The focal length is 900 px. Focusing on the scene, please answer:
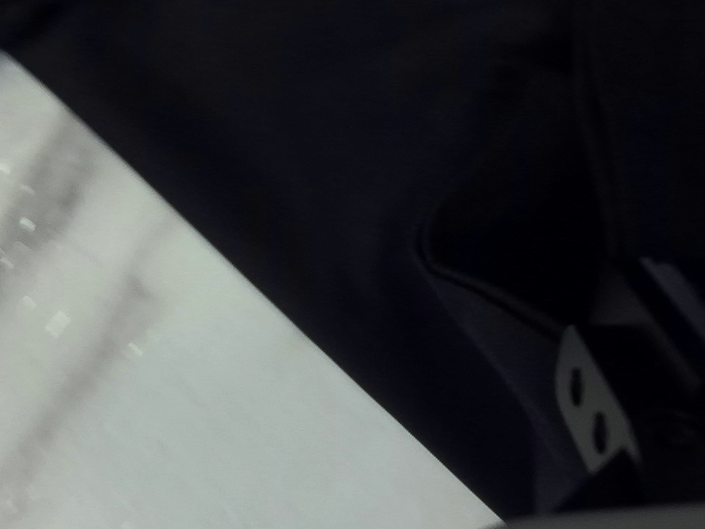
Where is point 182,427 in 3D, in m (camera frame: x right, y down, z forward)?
(-0.051, 0.049, 0.265)

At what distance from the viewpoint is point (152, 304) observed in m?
0.249

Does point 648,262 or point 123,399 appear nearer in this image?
point 648,262

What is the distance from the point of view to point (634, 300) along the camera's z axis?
0.143 meters

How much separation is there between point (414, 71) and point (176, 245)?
79mm

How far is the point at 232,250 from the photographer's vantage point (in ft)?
0.810

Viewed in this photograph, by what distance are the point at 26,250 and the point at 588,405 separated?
157mm

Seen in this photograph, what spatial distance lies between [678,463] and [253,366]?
16.8cm

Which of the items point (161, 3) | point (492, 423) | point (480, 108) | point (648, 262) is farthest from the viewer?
point (492, 423)

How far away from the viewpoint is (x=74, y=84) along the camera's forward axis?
222 millimetres

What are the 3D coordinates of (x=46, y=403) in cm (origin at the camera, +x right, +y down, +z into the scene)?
(-8.8, 4.0, 25.1)

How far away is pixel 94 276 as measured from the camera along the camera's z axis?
242mm

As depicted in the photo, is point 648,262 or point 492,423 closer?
point 648,262

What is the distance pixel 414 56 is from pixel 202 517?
0.500 feet

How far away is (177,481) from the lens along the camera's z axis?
10.67 inches

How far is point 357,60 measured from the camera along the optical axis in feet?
0.781

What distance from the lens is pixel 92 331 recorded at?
0.248 meters

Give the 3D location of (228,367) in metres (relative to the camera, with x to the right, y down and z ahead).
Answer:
(-0.037, 0.030, 0.261)

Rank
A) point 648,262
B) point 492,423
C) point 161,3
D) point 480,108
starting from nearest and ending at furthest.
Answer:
point 648,262 → point 161,3 → point 480,108 → point 492,423

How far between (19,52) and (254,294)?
8.9cm

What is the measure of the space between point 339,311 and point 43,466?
0.324 ft

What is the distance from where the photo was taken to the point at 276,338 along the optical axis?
0.860 ft

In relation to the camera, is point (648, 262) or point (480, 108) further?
point (480, 108)
